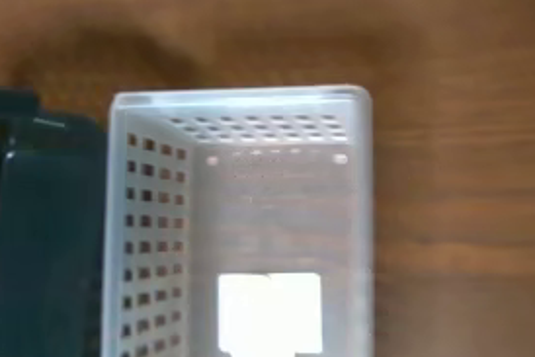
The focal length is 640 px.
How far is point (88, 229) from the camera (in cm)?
38.8
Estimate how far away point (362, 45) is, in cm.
38.3
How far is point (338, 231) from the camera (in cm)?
37.1
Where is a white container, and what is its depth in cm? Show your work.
Pixel: (239, 166)
Endpoints: (104, 312), (371, 312)
Size in the image = 371 - 104 = 267 px
Actual size ≈ 14.6 cm
Distance from the camera = focal length * actual size / size in the image = 640 * 14.6 / 267 = 35.0 cm
